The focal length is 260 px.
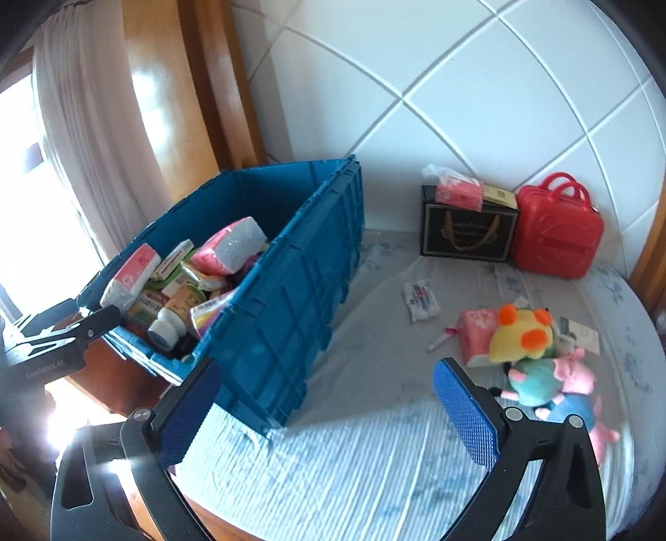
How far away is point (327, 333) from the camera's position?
45.9cm

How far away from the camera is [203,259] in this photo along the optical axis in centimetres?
33.5

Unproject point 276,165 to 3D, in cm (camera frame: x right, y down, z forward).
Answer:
(-14.0, -31.7, 62.7)

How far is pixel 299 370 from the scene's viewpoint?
1.185ft

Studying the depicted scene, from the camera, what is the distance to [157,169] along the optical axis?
95.7 cm

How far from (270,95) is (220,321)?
0.736m

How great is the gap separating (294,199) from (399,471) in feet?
2.222

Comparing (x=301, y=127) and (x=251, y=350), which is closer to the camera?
(x=251, y=350)

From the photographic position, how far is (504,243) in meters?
0.592

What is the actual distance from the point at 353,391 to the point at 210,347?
330 mm

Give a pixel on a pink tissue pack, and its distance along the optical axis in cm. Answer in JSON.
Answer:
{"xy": [474, 332], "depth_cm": 44.3}

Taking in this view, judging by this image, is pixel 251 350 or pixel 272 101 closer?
pixel 251 350

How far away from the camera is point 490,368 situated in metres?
0.425

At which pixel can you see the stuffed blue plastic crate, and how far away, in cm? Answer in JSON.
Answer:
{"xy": [291, 266], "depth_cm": 29.9}

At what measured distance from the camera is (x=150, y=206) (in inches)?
44.41

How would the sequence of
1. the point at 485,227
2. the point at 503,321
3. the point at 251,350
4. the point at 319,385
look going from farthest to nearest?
the point at 485,227 → the point at 319,385 → the point at 503,321 → the point at 251,350

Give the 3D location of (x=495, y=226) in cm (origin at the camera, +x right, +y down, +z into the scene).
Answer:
(44.5, -15.4, 56.6)

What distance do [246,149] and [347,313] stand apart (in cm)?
56.0

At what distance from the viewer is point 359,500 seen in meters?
0.300
